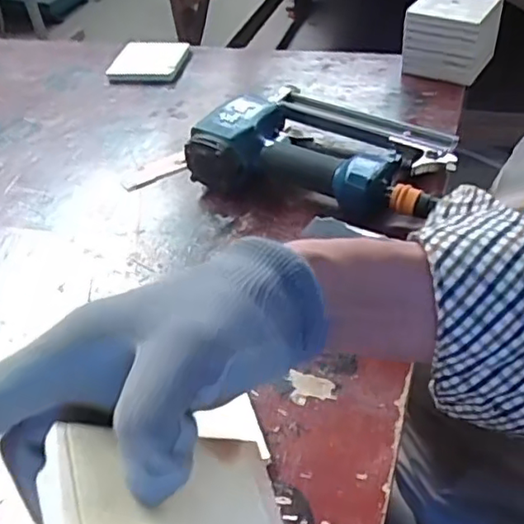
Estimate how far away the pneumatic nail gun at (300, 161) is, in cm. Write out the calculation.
Opposite edges: (201, 120), (453, 169)
Physical size ≈ 25.8 cm
Apparent size = √((453 − 201)² + (169 − 120)²) = 257 px
Focal length ≈ 620 px
Depth = focal length × physical size / apparent size = 620 × 25.8 / 257 = 62.2 cm
